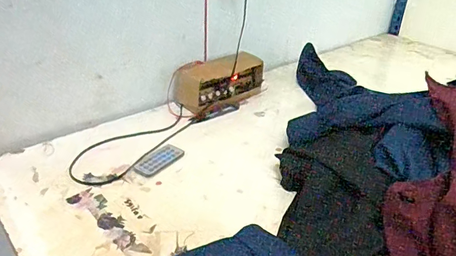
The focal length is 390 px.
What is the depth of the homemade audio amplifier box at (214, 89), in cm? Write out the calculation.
Edge pixels: (172, 95), (263, 68)
Actual size across the view ≈ 19.5 cm
Size in the image = √((263 − 172)² + (95 − 68)²) = 95 px
Depth = focal length × actual size / size in the image = 390 × 19.5 / 95 = 80.1 cm
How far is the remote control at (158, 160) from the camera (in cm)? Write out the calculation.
Edge pixels: (138, 174), (178, 147)
Actual size across the view ≈ 7.8 cm
Size in the image = √((178 − 138)² + (174 − 147)²) = 48 px
Depth = focal length × actual size / size in the image = 390 × 7.8 / 48 = 63.4 cm
